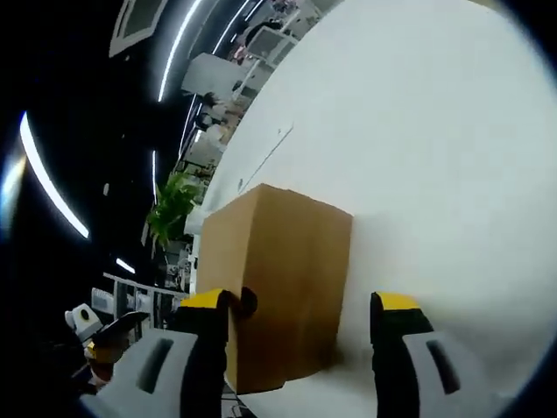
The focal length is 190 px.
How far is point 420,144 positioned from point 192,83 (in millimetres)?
5782

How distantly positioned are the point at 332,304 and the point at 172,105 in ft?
19.19

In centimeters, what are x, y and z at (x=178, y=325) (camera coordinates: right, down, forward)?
(-4.8, 5.3, 6.3)

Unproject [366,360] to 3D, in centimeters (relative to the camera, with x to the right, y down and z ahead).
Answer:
(6.9, 12.5, 9.9)

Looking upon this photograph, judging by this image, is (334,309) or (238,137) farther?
(238,137)

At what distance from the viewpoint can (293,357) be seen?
104 millimetres

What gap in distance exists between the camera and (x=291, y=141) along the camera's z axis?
31.5 cm

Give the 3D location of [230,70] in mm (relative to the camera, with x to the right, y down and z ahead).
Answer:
(-1371, -3767, 3867)

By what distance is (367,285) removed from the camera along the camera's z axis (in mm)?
128

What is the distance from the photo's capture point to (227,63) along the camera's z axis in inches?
146.11

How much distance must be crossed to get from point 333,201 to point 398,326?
147 mm

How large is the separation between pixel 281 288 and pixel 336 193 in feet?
0.39

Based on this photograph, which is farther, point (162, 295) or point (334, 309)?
point (162, 295)

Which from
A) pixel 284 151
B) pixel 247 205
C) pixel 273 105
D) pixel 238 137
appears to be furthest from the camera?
pixel 238 137

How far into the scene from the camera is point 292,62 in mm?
488

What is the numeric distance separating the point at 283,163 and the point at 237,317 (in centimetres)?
27.1

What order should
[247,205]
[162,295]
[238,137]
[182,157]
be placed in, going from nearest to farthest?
1. [247,205]
2. [238,137]
3. [162,295]
4. [182,157]

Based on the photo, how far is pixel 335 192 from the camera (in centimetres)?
19.0

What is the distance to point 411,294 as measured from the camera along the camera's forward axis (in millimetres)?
93

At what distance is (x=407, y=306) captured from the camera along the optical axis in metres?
0.07

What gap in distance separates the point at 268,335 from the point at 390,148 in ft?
0.58

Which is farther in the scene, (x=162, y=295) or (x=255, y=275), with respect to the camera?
(x=162, y=295)

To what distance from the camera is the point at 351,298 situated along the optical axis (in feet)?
0.45
